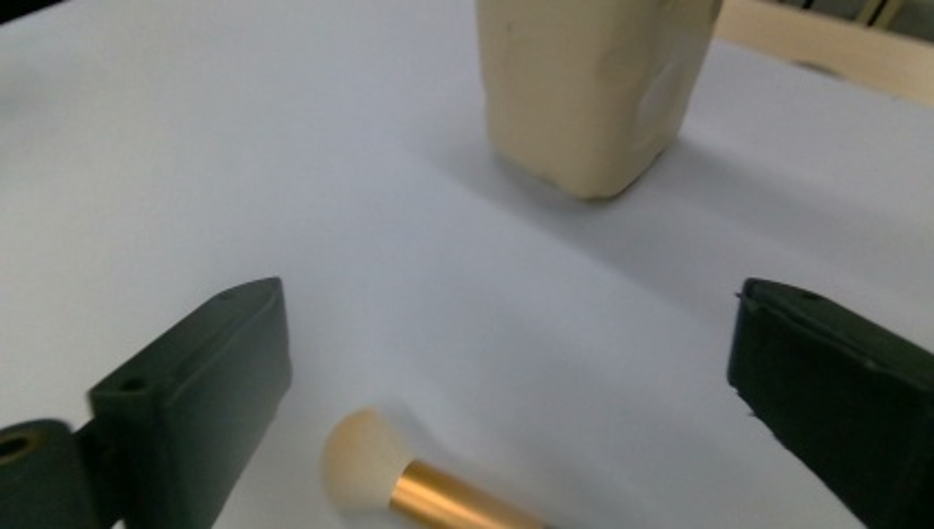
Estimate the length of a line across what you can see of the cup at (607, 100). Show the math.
True size ≈ 9.2 cm
Opposite edges: (485, 100), (688, 100)
Size in the image = 688 - 485 = 203 px
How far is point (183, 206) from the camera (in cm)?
26.0
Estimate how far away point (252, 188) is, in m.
0.26
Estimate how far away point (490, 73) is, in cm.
21.2
